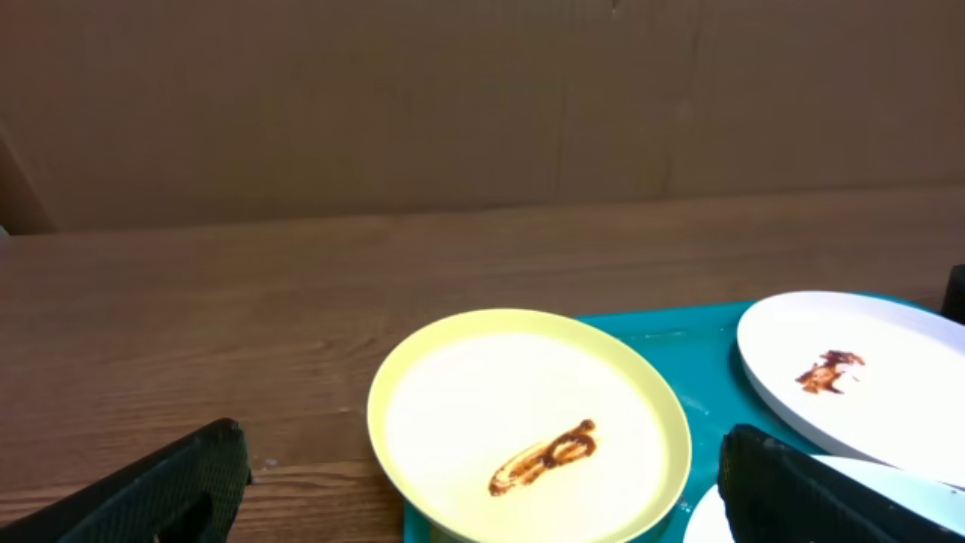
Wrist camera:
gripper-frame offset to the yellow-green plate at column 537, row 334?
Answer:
Right by 0.039 m, down by 0.125 m, forward by 0.231 m.
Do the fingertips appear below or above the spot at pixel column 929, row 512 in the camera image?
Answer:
Above.
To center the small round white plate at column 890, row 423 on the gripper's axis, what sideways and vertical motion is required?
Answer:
Right by 0.251 m, down by 0.143 m.
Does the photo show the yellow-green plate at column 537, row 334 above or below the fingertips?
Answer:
Above.
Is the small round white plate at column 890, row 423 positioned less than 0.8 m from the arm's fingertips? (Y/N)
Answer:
Y.
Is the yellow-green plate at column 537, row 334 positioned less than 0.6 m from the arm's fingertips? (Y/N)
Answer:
Y.
